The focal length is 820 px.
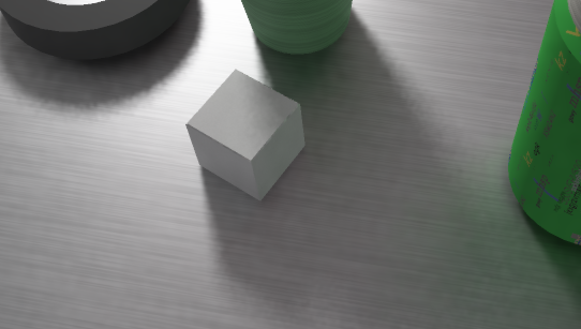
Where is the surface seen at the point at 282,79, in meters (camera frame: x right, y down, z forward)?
(-0.004, -0.046, 0.444)

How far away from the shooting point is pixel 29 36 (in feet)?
1.501

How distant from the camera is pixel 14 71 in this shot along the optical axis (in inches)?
18.13

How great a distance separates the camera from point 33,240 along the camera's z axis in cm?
40.6

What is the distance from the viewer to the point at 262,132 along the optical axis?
1.252 ft

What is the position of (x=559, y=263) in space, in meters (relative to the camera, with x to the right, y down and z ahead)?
(0.126, 0.046, 0.378)

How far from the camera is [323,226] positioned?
39.7cm

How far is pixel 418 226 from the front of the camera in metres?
0.393

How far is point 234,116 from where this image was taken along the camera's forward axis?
0.387 m

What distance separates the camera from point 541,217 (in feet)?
1.229

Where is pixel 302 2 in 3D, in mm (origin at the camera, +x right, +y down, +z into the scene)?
(6, -80, 407)

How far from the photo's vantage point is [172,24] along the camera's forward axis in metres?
0.469
